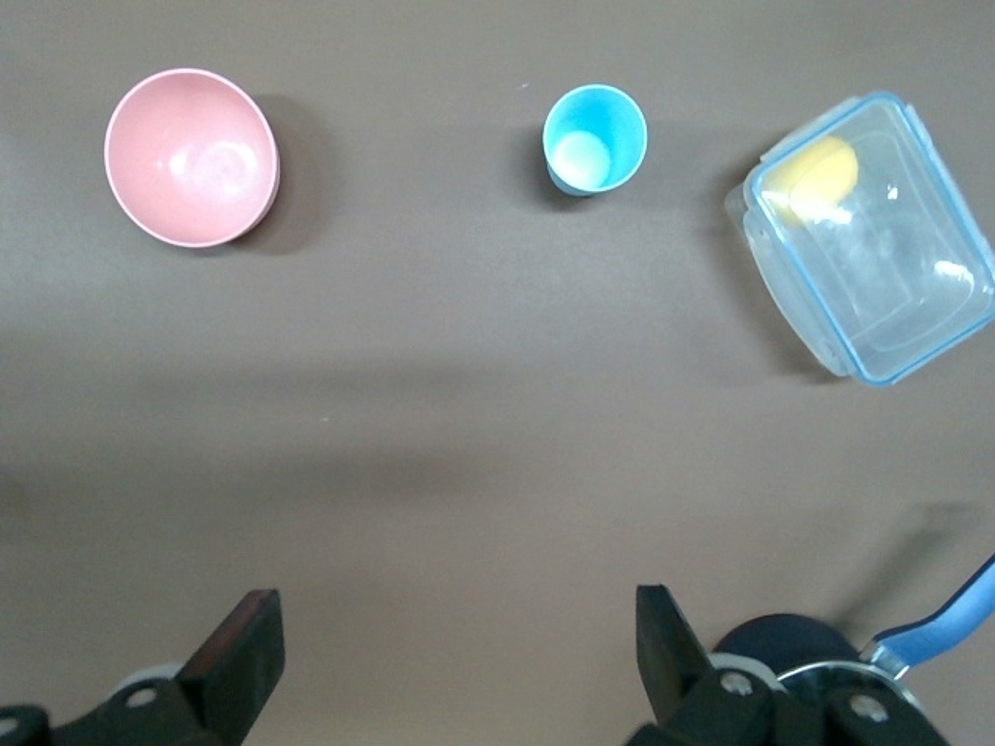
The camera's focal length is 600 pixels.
### Imagine someone sliding the blue cup over to the pink bowl at [192, 157]. Right or left, in the image?
Left

### Based on the photo, is the pink bowl at [192, 157] narrow enough to grip with fingers that open to 8 inches? True or false?
True

